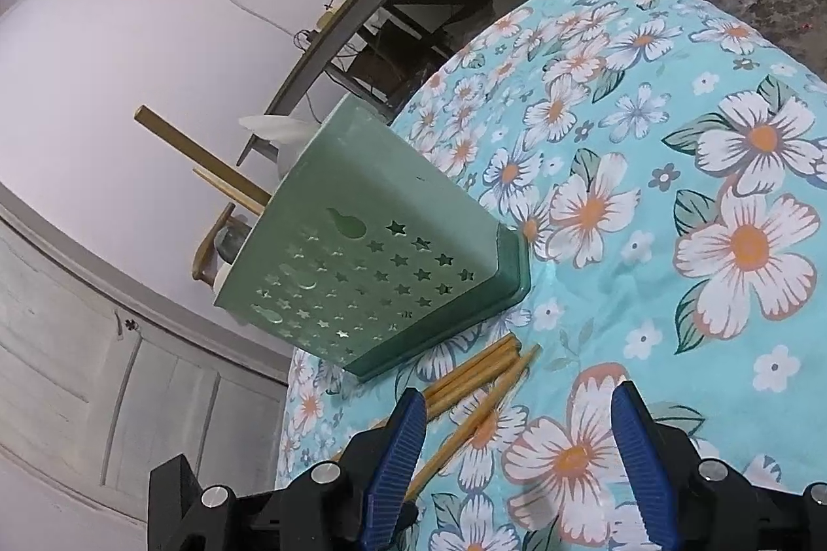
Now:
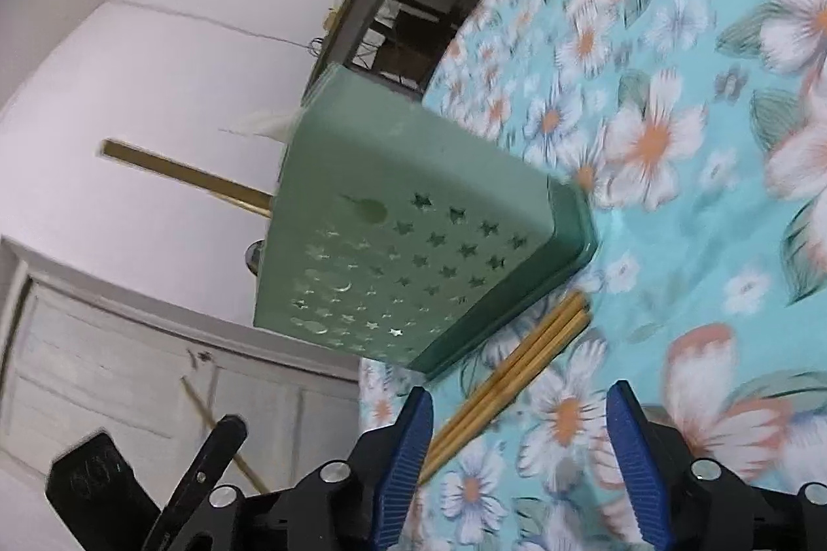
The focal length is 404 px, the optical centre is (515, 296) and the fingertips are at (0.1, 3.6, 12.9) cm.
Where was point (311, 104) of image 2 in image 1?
[323, 125]
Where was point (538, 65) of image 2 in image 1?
[509, 118]
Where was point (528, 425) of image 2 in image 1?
[447, 430]
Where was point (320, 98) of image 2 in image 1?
[332, 121]
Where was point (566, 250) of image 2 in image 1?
[503, 288]
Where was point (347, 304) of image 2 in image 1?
[307, 301]
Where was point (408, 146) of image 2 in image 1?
[396, 179]
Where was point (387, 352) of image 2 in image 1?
[328, 351]
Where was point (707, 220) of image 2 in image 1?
[621, 283]
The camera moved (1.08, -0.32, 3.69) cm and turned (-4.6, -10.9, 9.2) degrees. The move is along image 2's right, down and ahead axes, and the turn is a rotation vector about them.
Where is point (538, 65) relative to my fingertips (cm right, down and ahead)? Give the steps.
Match in image 1: (509, 118)
Lens distortion: too large to triangulate
Depth ≈ 27.5 cm
Right of the camera ≈ 1.8 cm
Down from the camera ≈ -17.9 cm
Offset = (right, down, depth) − fingertips = (1.8, -17.9, 27.5) − (0.1, 3.6, 12.9) = (1.7, -21.5, 14.6) cm
Would the fingertips close on that exact spot? no
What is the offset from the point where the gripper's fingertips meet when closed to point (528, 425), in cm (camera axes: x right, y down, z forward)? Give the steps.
Match in image 1: (447, 430)
Lens distortion: too large to triangulate
Depth ≈ 19.0 cm
Right of the camera ≈ 0.6 cm
Down from the camera ≈ 6.3 cm
Offset = (right, down, depth) − fingertips = (0.6, 6.3, 19.0) − (0.1, 3.6, 12.9) = (0.5, 2.7, 6.1) cm
Would the fingertips close on that exact spot? no
